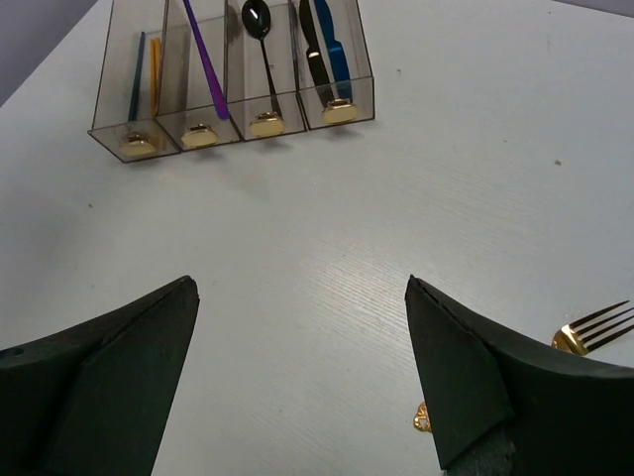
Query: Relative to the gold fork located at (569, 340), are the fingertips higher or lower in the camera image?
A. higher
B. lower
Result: A.
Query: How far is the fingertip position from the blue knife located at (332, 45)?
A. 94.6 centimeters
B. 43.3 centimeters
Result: B.
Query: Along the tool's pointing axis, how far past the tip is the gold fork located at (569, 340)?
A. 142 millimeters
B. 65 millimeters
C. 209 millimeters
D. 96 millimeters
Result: B.
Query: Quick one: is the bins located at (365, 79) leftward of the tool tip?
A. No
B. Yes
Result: A.
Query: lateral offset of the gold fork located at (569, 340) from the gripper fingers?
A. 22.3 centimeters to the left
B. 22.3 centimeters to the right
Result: B.
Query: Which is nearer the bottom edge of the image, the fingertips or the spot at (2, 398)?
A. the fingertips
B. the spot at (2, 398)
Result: B.
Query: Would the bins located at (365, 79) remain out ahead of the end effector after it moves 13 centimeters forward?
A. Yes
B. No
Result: A.
